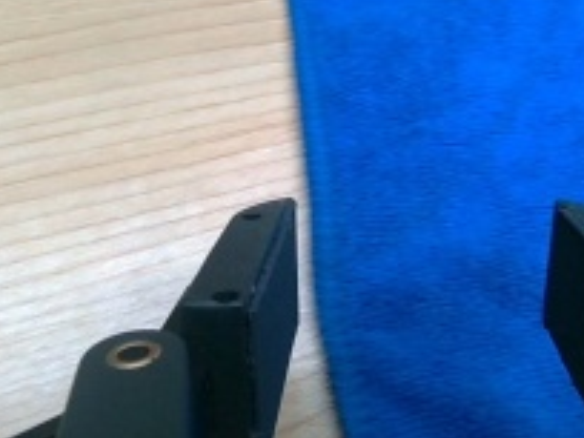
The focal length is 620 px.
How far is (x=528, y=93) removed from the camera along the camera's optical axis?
0.165 meters

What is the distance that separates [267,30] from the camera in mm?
180

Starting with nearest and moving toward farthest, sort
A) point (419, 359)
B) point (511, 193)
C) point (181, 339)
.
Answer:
point (181, 339) < point (419, 359) < point (511, 193)

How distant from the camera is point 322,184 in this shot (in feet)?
0.491

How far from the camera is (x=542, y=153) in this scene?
155 mm

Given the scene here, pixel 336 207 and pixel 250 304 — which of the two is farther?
pixel 336 207

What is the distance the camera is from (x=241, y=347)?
0.074m

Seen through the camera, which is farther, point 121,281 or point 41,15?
point 41,15

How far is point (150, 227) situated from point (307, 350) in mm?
45

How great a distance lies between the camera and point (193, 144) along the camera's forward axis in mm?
157

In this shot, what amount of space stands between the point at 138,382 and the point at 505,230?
104mm

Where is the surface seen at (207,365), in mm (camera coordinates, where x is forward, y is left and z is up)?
(75, 10, -17)

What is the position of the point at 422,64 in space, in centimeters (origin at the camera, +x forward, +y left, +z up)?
(17.0, -3.7, 4.3)

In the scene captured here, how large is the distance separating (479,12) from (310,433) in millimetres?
130

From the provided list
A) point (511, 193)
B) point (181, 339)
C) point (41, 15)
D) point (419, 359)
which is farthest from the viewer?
point (41, 15)

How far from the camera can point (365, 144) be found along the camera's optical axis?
0.512ft

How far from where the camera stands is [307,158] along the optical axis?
0.155m

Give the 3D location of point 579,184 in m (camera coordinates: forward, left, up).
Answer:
(0.151, -0.074, 0.009)

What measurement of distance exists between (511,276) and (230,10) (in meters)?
0.111

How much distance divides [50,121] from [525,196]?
0.119 m

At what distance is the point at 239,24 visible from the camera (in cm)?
18.0

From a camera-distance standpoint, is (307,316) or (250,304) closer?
(250,304)

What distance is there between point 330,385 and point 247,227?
49 mm
